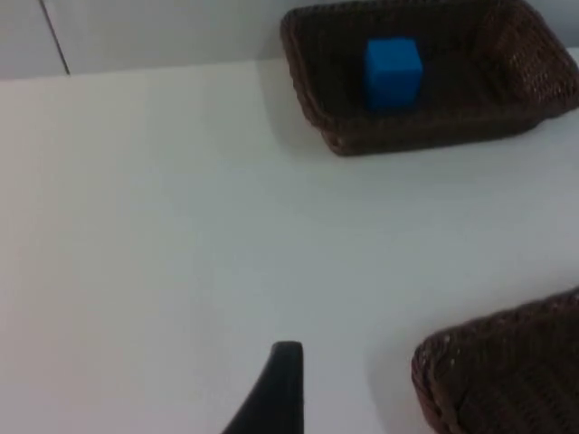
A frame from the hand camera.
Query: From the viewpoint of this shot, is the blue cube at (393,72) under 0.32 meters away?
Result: no
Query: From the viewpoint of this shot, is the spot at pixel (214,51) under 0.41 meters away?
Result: no
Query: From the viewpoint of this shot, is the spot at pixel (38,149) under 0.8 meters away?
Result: yes
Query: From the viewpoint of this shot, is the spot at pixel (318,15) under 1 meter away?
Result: yes
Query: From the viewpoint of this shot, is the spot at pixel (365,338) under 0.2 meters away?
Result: no
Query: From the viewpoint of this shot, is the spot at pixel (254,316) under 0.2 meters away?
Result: no
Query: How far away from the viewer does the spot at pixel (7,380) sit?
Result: About 0.436 meters.
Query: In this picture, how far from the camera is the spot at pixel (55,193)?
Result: That's 0.541 meters.
